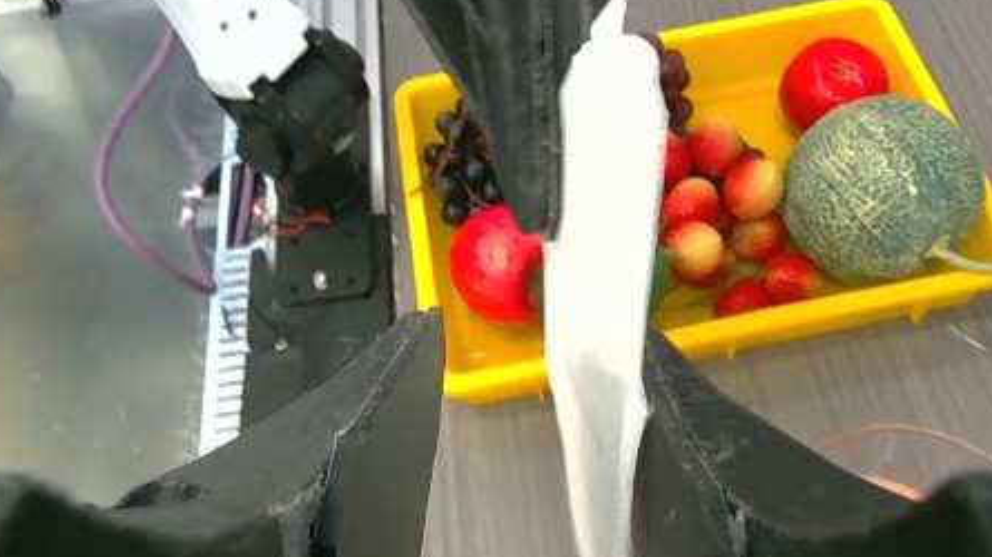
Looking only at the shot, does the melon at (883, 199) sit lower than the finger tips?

No.

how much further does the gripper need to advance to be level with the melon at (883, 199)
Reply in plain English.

Approximately 25.3 centimeters.

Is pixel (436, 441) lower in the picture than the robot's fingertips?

Yes.

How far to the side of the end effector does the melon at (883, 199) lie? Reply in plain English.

19.7 centimeters right, approximately.

